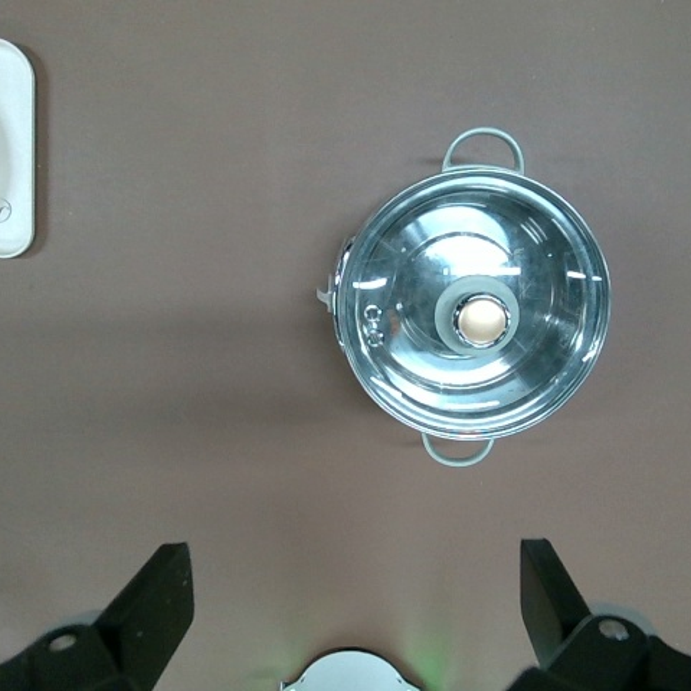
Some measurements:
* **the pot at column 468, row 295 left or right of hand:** Right
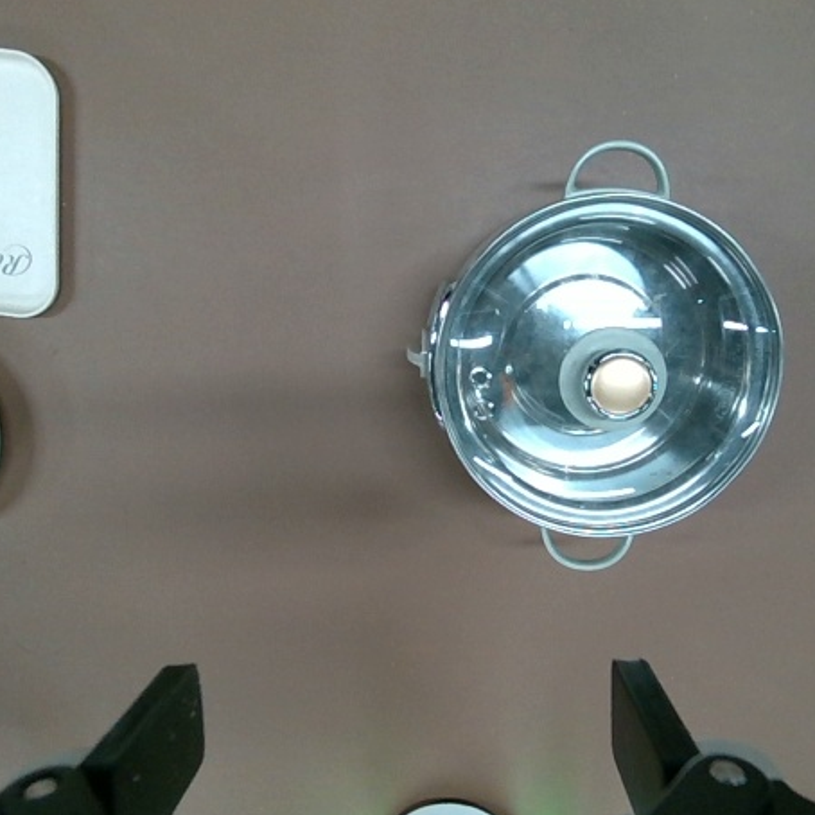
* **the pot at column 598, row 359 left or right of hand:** Right
